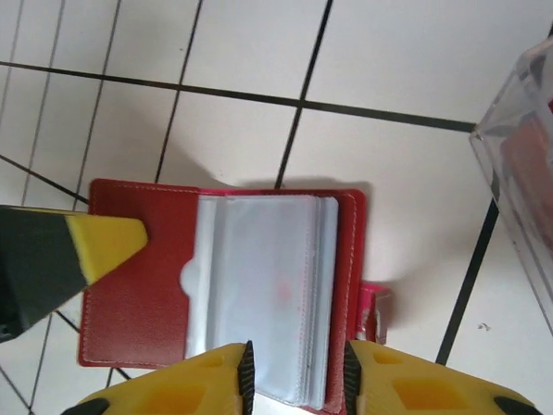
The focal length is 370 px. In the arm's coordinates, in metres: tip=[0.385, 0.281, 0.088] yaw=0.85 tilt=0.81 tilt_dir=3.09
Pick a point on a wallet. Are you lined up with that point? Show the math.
Wallet: pixel (137, 309)
Spot straight below the gripper: (393, 327)
Offset right in the image ≈ -0.133 m
Offset up in the image ≈ 0.004 m
Image right, in the arm's axes = (cos(yaw), sin(yaw)) = (cos(0.85), sin(0.85)) = (0.660, 0.751)
Image up, in the arm's axes = (-sin(yaw), cos(yaw)) = (-0.751, 0.660)
Move = offset right × image right + offset up × image up = -0.133 × (0.660, 0.751) + 0.004 × (-0.751, 0.660) = (-0.091, -0.097) m
New position = tip + move = (0.385, 0.281) + (-0.091, -0.097) = (0.294, 0.184) m
Length of the move = √((-0.091)² + (-0.097)²) = 0.133 m
Lined up (within 0.02 m)? 0.133 ≥ 0.02, so no
